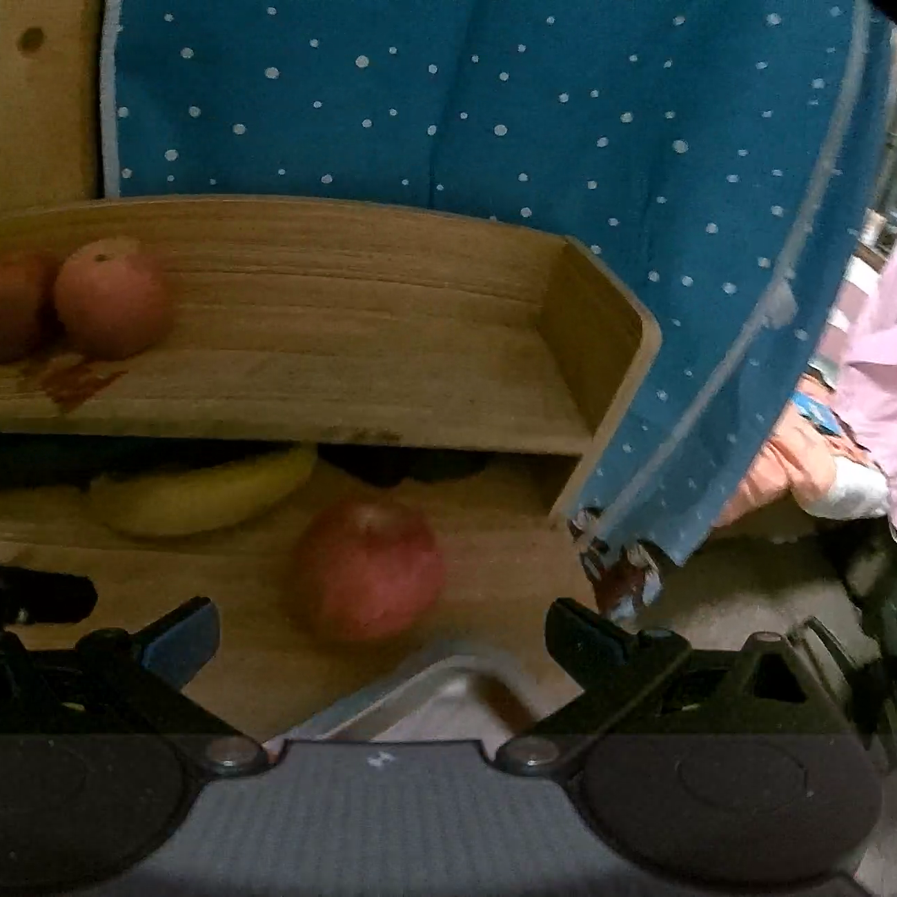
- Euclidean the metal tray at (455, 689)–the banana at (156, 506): 0.166 m.
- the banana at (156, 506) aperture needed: 0.031 m.
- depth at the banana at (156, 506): 0.235 m.
